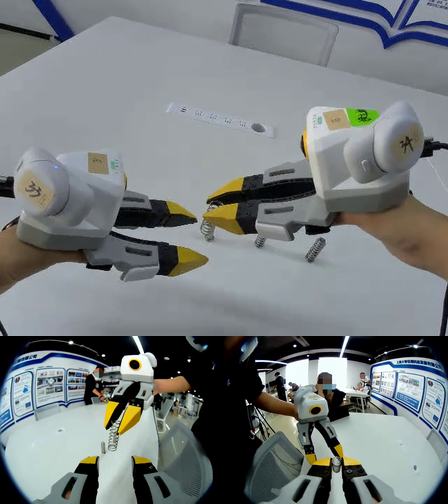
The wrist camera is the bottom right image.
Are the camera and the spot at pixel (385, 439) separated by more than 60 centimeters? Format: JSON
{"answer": false}
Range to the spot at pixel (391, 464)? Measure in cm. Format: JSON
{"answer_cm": 24.8}
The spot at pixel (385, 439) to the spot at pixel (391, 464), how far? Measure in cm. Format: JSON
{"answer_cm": 19.5}
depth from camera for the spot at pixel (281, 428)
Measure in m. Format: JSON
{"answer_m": 1.678}
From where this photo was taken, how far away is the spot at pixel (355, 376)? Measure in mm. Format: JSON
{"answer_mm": 3813}
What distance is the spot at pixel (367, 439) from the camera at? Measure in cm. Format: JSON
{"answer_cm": 42.1}
